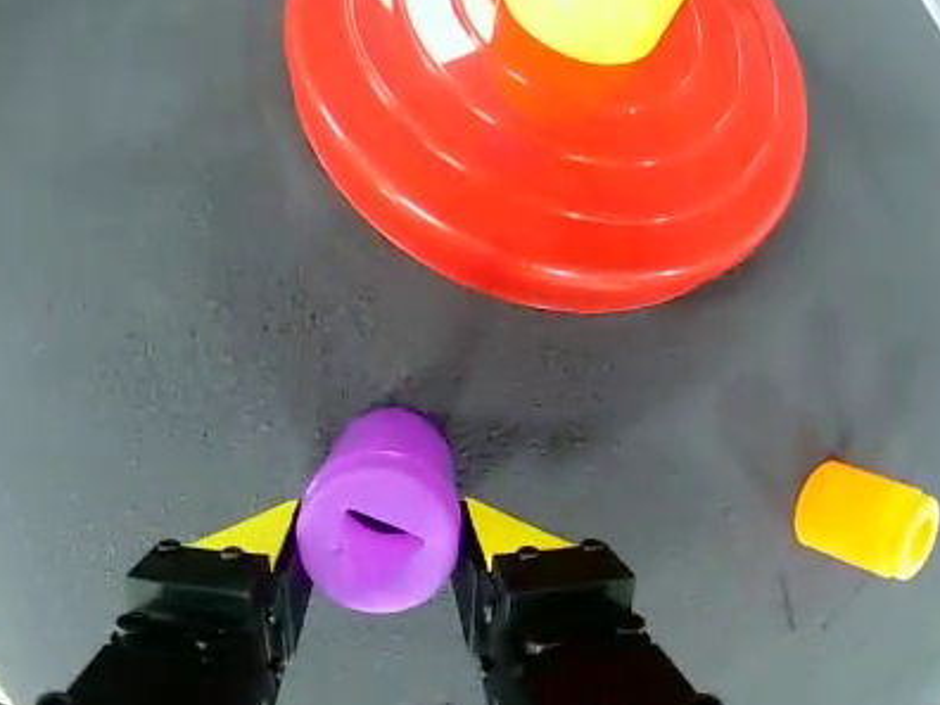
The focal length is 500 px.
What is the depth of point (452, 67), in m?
0.111
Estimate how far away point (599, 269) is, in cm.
10.9
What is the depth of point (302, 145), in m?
0.137
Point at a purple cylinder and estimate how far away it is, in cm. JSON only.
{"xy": [378, 511], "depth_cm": 8.4}
